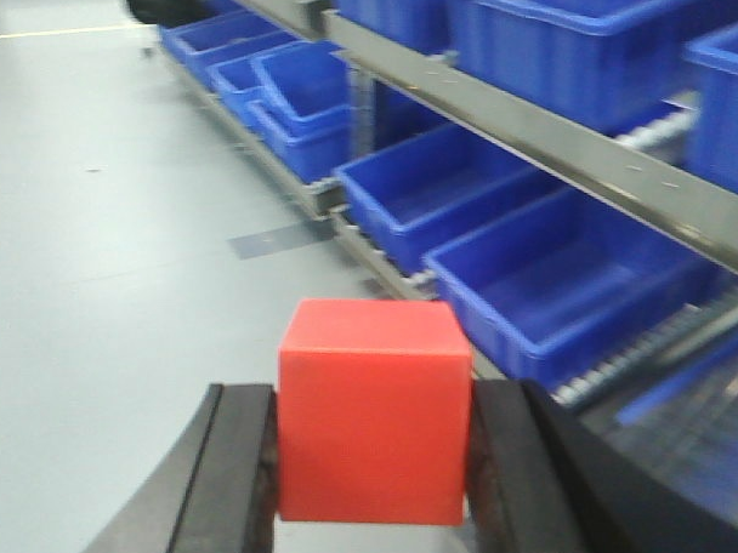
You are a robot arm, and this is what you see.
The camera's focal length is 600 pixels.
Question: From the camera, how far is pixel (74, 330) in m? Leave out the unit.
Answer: 1.7

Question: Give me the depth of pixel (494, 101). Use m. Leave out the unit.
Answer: 0.9

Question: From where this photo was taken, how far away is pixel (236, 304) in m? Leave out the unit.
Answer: 1.8

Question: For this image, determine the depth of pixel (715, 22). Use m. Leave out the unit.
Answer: 0.8

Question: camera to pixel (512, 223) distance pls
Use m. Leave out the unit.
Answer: 1.2

